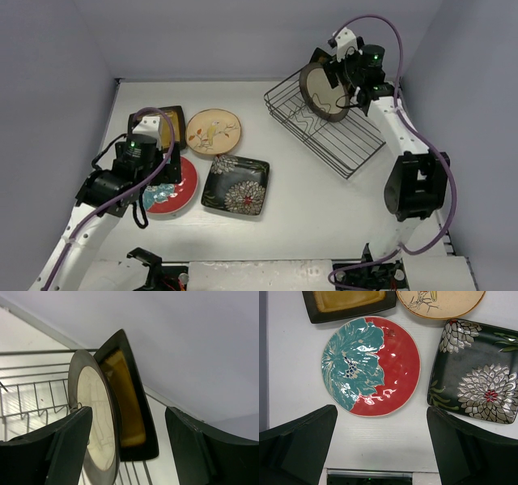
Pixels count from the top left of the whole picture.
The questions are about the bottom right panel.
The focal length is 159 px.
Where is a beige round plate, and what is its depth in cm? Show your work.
Pixel: (441, 301)
Edges: (404, 305), (476, 305)
Apparent span = 476 - 404 = 72 px
Real span ~ 14.8 cm
Depth = focal length * real span / apparent span = 159 * 14.8 / 72 = 32.7 cm
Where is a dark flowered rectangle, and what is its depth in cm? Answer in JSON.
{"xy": [477, 371], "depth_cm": 34.2}
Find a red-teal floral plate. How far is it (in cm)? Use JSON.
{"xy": [372, 366], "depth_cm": 34.9}
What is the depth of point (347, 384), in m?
0.350
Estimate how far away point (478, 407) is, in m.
0.337
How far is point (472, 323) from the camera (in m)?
0.322
